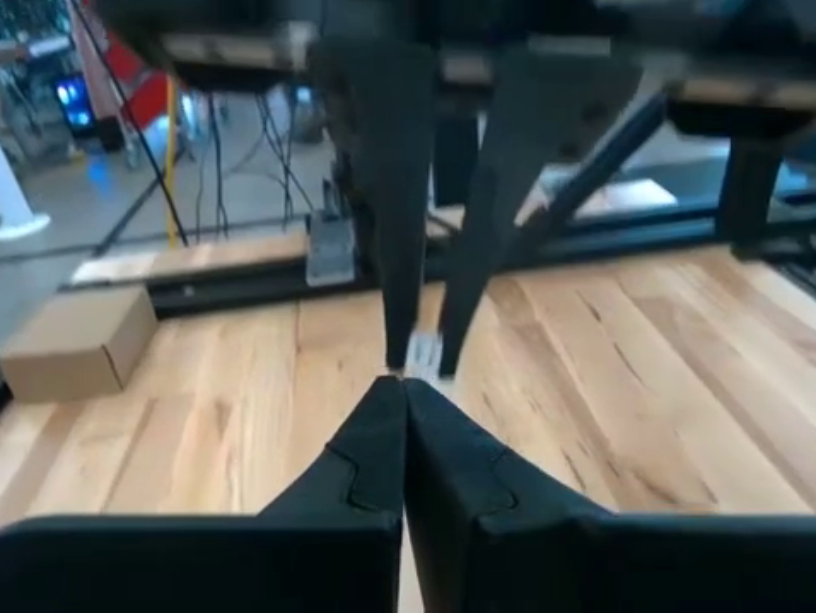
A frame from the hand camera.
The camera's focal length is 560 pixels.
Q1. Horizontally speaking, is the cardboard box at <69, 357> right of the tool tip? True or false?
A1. false

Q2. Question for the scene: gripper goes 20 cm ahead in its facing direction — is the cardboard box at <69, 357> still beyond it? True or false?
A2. true

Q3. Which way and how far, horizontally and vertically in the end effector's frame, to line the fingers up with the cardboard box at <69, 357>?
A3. left by 25.6 cm, then down by 14.5 cm

